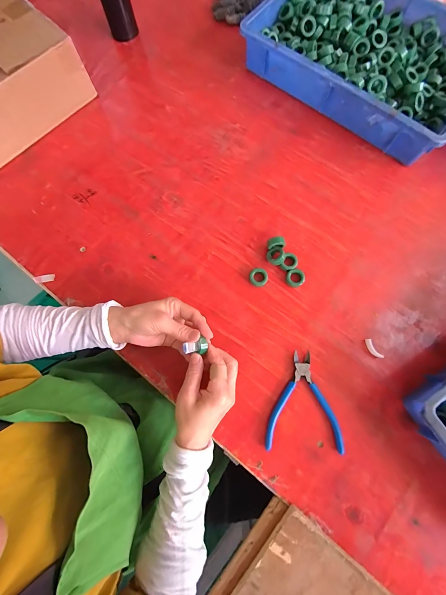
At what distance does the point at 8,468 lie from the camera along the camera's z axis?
23.4 centimetres

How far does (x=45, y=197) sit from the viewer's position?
1.630 ft

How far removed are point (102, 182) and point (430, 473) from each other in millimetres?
728

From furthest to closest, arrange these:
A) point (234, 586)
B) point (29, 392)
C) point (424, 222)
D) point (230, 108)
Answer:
point (230, 108), point (424, 222), point (234, 586), point (29, 392)

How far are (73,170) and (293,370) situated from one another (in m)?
0.549

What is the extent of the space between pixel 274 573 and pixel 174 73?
35.48 inches

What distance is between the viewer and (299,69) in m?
0.486

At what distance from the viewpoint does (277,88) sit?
547mm

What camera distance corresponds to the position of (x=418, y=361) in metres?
0.418

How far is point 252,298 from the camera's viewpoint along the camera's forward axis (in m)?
0.443

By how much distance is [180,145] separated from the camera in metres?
0.521

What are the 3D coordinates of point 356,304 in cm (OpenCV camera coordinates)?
(22.4, 1.2, 43.5)

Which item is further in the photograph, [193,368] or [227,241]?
[227,241]

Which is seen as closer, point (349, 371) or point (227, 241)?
point (349, 371)

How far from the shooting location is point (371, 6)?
51.7cm

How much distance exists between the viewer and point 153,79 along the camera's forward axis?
0.564m

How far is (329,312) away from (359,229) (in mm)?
162

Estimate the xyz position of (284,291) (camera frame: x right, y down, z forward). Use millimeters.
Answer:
(106, -11, 445)

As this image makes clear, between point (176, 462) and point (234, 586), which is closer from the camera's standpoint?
point (176, 462)

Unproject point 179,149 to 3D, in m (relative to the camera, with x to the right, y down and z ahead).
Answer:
(-0.087, -0.296, 0.518)

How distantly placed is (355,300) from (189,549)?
0.422 meters

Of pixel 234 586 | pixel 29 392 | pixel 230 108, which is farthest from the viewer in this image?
pixel 230 108

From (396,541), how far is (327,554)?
10.1 centimetres
